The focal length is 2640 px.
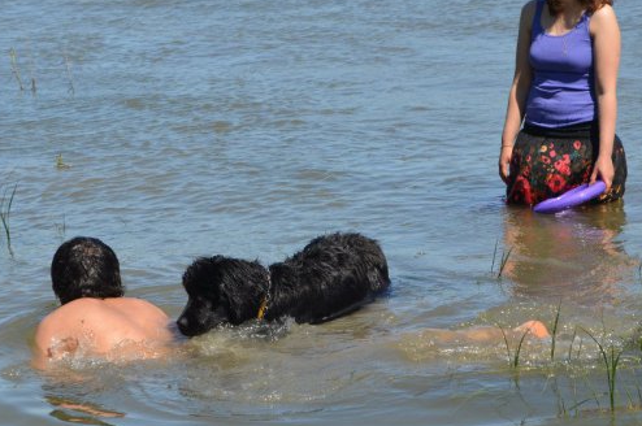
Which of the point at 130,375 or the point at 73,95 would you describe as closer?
the point at 130,375

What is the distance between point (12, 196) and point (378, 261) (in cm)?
361

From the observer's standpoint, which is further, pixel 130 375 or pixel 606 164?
pixel 606 164

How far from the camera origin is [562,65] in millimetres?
14593

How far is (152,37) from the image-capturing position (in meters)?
25.4

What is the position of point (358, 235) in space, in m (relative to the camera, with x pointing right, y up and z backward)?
(0.18, -0.11, -13.01)

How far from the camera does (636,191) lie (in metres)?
16.0

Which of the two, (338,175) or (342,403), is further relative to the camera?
(338,175)

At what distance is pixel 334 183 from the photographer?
1677 centimetres

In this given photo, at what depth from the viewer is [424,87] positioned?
21.2 meters

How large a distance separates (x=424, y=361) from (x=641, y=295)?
1.75 m

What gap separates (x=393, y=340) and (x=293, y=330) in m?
0.69

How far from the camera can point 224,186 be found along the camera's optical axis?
16.9 m

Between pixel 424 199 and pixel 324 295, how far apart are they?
3891 mm

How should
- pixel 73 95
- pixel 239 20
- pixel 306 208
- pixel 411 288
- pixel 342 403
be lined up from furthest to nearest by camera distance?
pixel 239 20 > pixel 73 95 > pixel 306 208 > pixel 411 288 > pixel 342 403

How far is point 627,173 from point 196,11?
39.6ft

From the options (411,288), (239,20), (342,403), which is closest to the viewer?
(342,403)

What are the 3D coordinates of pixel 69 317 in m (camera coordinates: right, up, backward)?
(-1.09, -0.46, -11.49)

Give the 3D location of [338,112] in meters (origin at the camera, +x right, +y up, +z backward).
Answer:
(0.13, 0.77, -20.09)

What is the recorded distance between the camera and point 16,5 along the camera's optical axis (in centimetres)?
2867

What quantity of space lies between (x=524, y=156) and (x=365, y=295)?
104 inches

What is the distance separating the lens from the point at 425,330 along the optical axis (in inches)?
466

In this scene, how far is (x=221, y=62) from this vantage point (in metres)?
23.3
